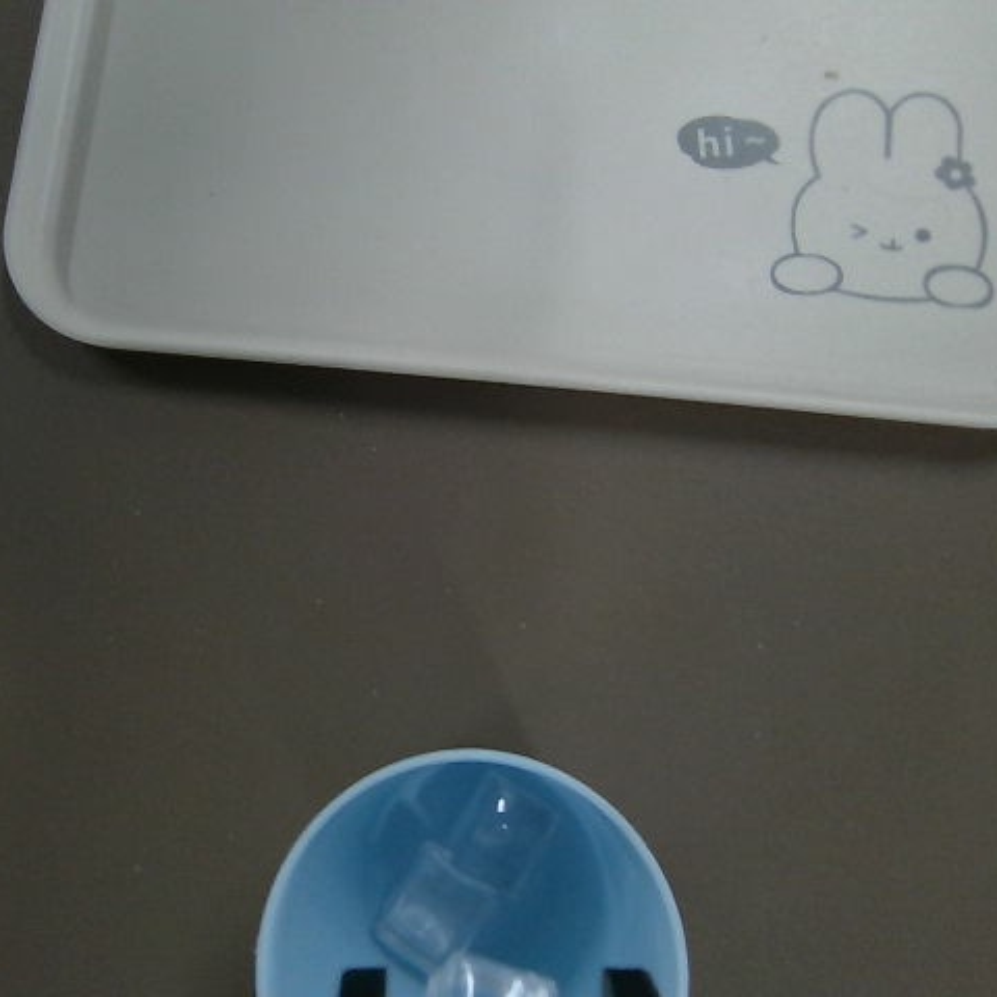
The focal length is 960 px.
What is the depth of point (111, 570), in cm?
27.1
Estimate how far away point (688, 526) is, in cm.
26.2
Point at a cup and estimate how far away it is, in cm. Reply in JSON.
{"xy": [347, 871], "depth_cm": 22.4}
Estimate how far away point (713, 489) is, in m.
0.263
